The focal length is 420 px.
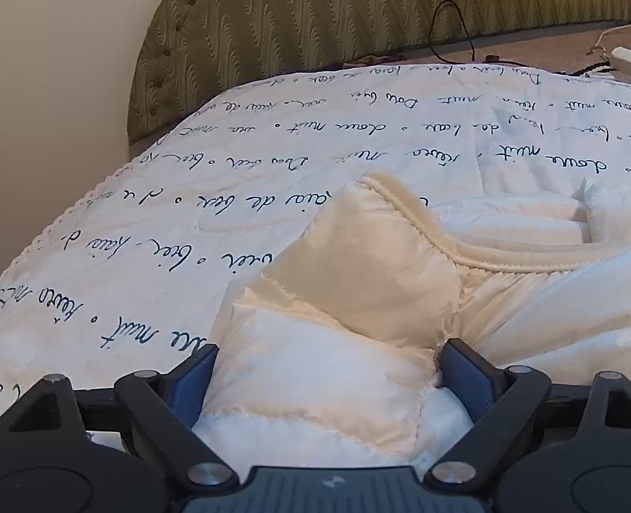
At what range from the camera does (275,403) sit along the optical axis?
0.101 metres

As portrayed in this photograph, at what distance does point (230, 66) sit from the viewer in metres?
0.656

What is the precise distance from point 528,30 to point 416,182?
0.919 metres

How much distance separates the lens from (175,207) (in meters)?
0.308

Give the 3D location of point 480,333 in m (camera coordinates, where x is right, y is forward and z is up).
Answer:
(0.055, 0.130, -0.026)

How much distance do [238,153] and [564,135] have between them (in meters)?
0.285

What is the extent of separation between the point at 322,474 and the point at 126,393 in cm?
5.1

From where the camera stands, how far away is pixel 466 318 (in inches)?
5.18

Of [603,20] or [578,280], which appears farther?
[603,20]

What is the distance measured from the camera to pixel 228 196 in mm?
311

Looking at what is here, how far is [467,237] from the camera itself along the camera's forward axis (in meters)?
0.147

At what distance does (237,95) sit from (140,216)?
259mm

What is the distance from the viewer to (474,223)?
0.501 feet

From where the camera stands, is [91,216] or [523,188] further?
[91,216]

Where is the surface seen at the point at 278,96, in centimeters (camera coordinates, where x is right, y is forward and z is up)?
(-4.5, 46.7, 18.9)

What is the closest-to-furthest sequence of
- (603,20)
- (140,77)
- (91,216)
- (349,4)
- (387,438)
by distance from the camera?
(387,438) < (91,216) < (140,77) < (349,4) < (603,20)

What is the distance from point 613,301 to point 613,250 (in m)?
0.028

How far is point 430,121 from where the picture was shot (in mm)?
353

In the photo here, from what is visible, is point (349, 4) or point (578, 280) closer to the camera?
point (578, 280)

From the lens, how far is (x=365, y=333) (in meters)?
0.128

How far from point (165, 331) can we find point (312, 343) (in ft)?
0.385

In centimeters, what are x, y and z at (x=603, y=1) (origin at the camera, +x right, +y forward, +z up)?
(91.1, 90.4, 81.7)

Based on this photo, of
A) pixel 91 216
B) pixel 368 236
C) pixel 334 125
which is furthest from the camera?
pixel 334 125
